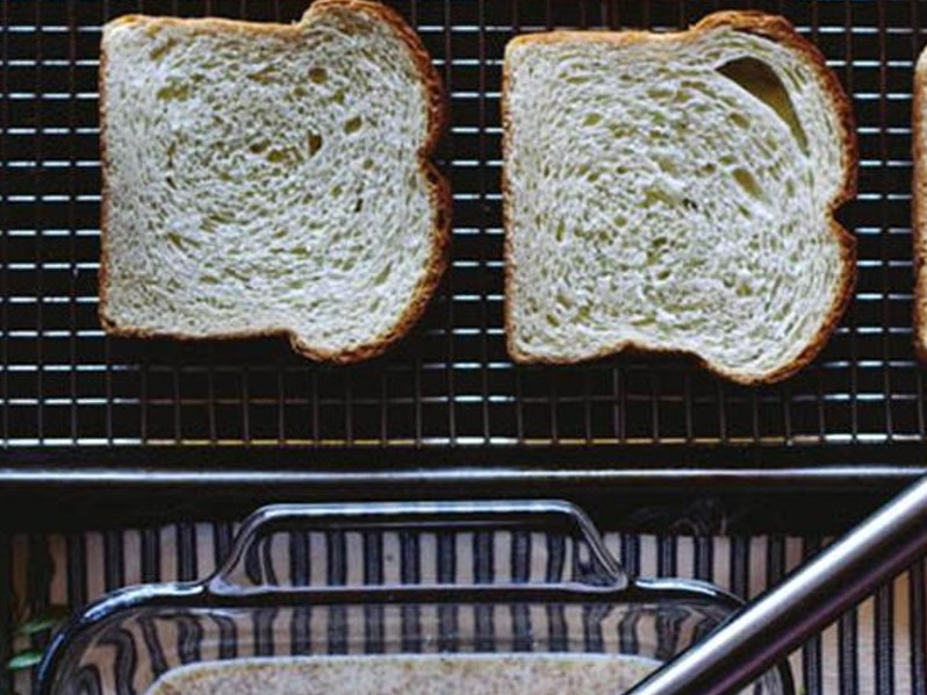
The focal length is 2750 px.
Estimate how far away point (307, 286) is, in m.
0.838
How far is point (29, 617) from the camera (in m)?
0.846
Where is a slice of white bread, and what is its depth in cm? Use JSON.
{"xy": [677, 194], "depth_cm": 84.7}
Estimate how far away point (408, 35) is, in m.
0.835
